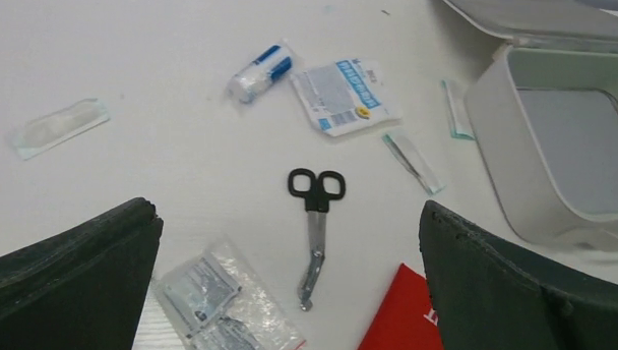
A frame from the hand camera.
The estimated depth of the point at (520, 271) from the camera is 3.4 in.
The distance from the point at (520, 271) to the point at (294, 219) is 14.4 in.
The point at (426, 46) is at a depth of 23.7 in.
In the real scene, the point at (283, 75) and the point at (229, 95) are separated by 2.8 in, point to point.
